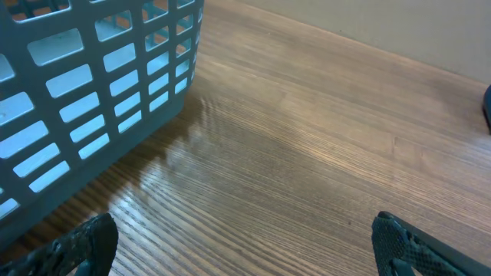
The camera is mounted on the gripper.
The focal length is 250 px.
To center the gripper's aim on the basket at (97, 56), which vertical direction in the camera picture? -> Up.
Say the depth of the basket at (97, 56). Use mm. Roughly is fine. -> 153 millimeters.
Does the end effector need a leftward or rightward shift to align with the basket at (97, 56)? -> Left.
